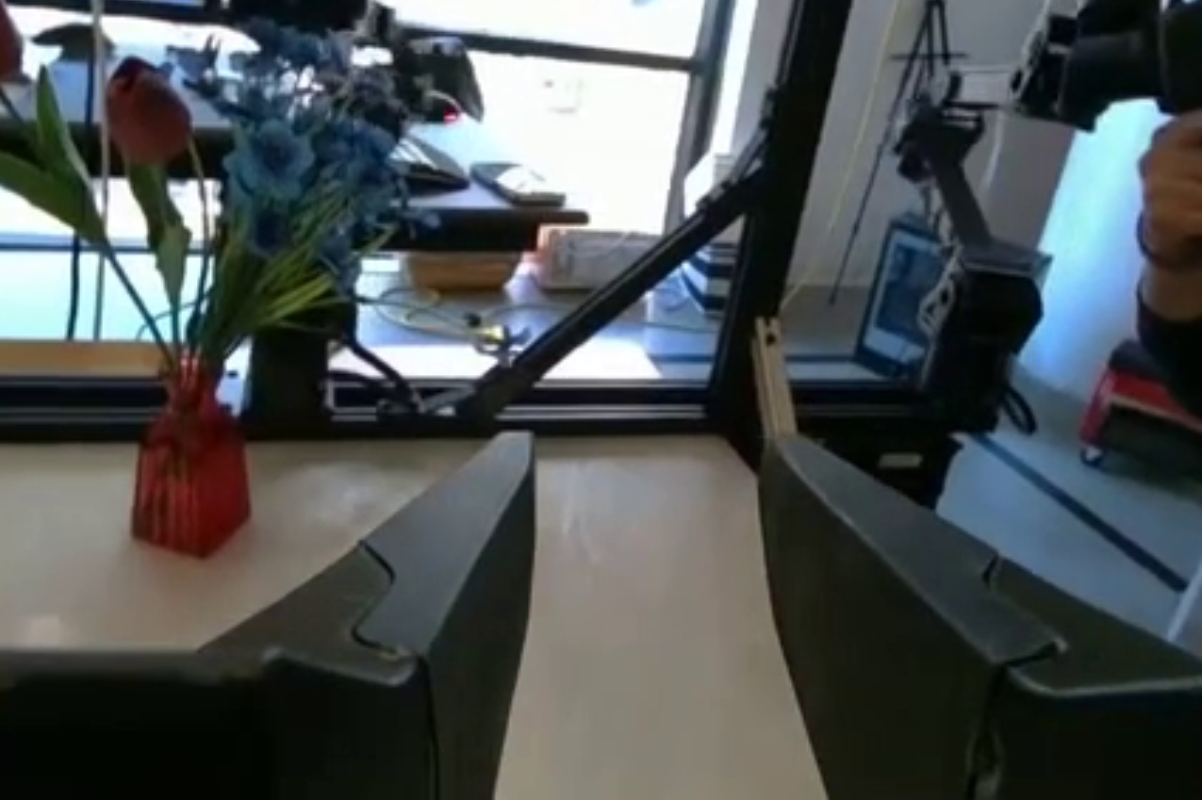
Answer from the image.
Q1. At the same range, which of the red bud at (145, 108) or the red vase would return more points to a depth camera?
A1. the red vase

Q2. If the camera can't move and both are equally far away, which of the red vase or the red bud would need a more wide-angle setting to fill the picture?
A2. the red vase

